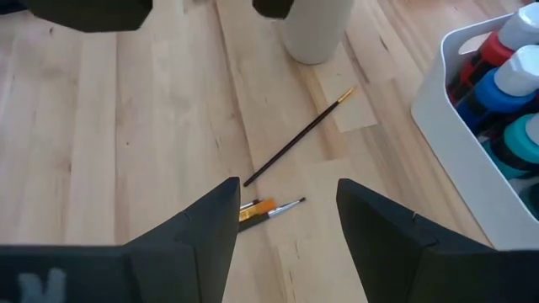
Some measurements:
To reach the white tray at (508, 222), the hand has to go right.
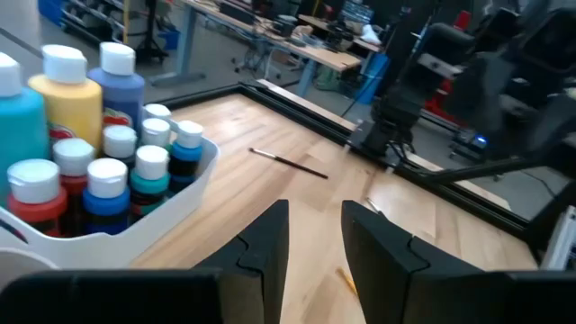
To reach the white tray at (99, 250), the hand has to go left.
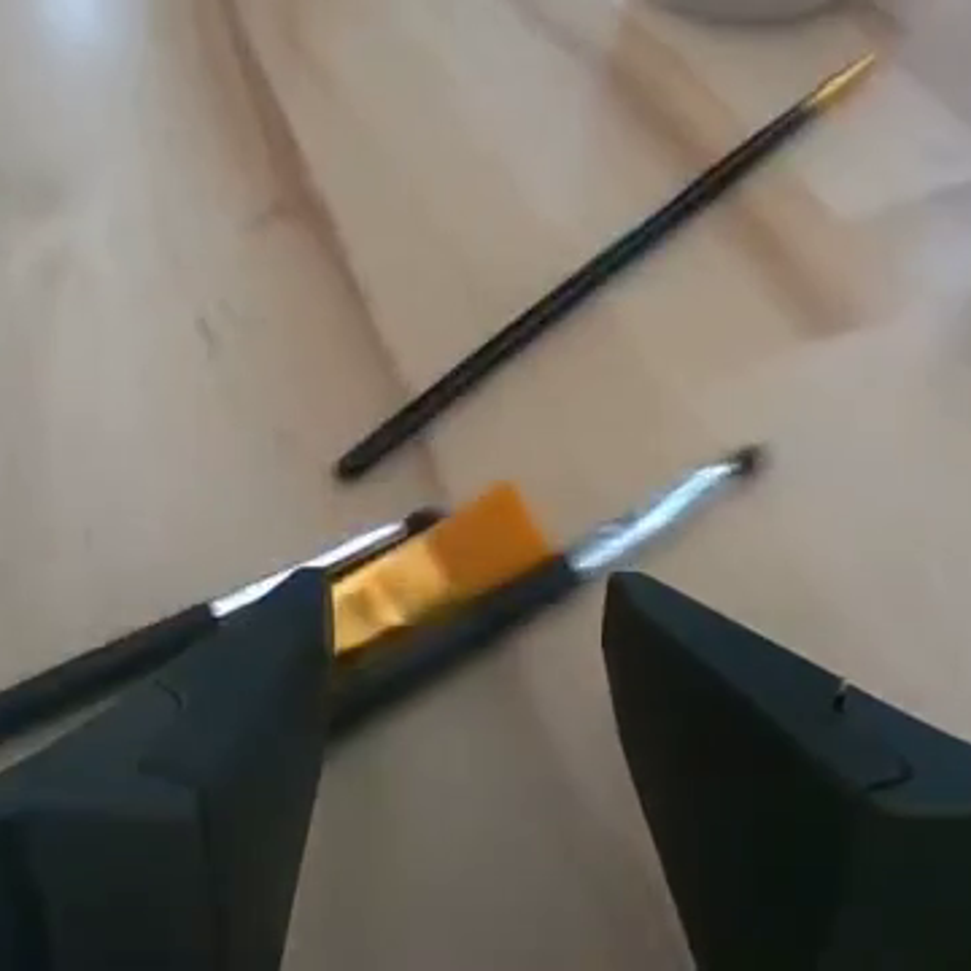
To reach the thin paintbrush at (751, 152), the hand has to go right.
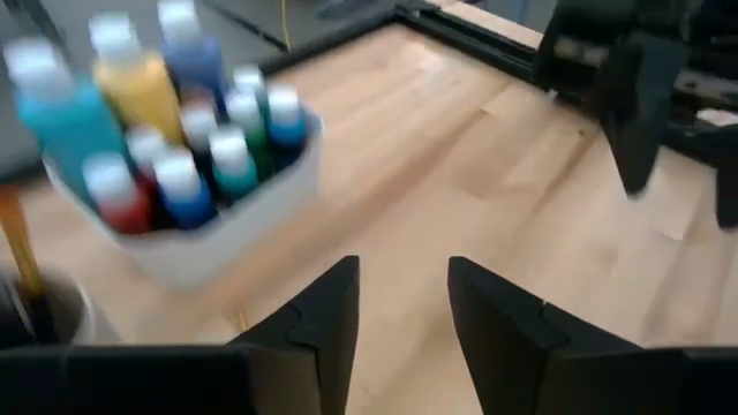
To reach the yellow bottle, the hand has to go left.
